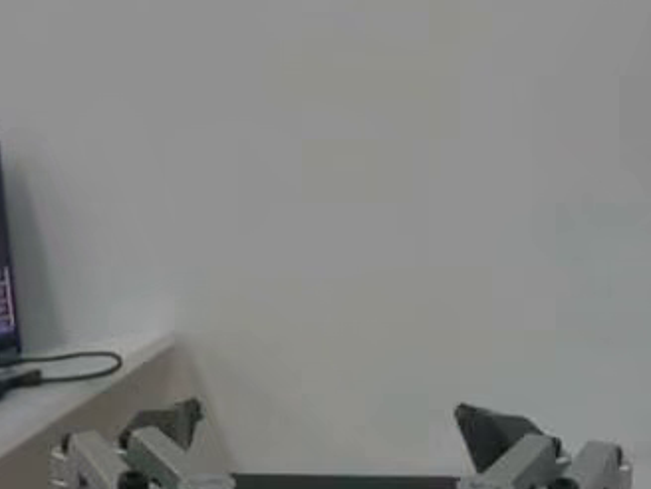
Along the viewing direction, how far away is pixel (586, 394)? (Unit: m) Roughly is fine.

The depth is 0.66 m.

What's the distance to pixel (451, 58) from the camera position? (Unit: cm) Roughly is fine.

Approximately 67 cm.

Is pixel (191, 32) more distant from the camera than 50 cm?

Yes.

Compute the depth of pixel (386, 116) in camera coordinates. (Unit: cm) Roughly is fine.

Pixel (386, 116) sits about 68 cm away.

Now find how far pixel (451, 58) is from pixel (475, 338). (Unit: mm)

That's roughly 287 mm.

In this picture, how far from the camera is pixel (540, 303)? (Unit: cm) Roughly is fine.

It's about 66 cm away.

